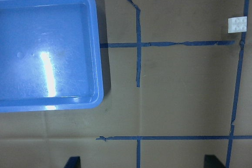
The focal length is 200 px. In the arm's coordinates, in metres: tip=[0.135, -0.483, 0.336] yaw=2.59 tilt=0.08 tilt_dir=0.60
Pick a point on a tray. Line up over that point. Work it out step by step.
Tray: pixel (42, 48)
Spot straight below the gripper: (135, 85)
Error right in the image ≈ -0.218 m
Error up in the image ≈ 0.096 m
Image right, in the arm's axes = (cos(yaw), sin(yaw)) = (cos(2.59), sin(2.59)) = (-0.852, 0.524)
Image up, in the arm's axes = (-sin(yaw), cos(yaw)) = (-0.524, -0.852)
Move = error right · image right + error up · image up = -0.218 · (-0.852, 0.524) + 0.096 · (-0.524, -0.852) = (0.135, -0.196) m
Target = tip + move = (0.135, -0.483) + (0.135, -0.196) = (0.270, -0.679) m
Distance to move = √(0.135² + (-0.196)²) = 0.238 m
Lined up already (within 0.02 m)? 0.238 ≥ 0.02, so no
